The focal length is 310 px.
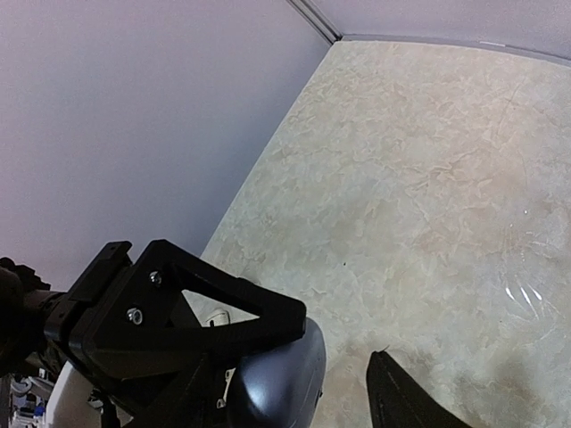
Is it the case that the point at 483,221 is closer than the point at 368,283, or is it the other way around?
the point at 483,221

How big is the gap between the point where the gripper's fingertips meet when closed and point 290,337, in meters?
0.012

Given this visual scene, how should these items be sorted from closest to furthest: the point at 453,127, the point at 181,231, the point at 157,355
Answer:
1. the point at 157,355
2. the point at 453,127
3. the point at 181,231

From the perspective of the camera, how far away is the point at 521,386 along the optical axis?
0.197 meters

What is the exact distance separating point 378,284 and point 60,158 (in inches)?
23.03

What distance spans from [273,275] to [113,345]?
401mm

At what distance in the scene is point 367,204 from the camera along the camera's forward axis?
409 mm

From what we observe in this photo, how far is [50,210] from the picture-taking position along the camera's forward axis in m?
0.483

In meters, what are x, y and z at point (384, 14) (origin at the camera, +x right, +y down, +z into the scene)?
(0.180, -0.368, 0.464)

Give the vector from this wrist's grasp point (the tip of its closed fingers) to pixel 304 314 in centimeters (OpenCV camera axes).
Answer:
(0.5, -1.6, 1.4)

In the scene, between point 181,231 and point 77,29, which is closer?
point 77,29

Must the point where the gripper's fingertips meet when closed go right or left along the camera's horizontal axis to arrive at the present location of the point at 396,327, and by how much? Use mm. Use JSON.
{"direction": "right", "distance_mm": 124}

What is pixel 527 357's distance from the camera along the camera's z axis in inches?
8.08

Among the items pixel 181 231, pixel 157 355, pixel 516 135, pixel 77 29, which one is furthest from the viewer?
pixel 181 231

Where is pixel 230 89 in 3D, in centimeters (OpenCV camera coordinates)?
(-11.7, -25.6, 59.2)

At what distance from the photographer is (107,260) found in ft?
0.408

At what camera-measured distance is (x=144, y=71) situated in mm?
487

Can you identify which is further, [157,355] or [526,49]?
[526,49]

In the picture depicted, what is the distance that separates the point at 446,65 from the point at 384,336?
39.8cm

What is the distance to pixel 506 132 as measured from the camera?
295mm

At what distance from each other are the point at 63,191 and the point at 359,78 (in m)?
0.609

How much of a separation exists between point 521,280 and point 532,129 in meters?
0.179

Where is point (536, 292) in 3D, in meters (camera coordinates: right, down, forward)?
(0.246, 0.078, 0.223)

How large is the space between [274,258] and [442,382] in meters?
0.318

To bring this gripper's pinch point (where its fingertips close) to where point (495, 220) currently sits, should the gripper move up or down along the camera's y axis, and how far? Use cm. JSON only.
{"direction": "up", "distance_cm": 4.4}

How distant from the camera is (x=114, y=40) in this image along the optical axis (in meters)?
0.430

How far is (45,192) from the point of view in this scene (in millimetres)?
464
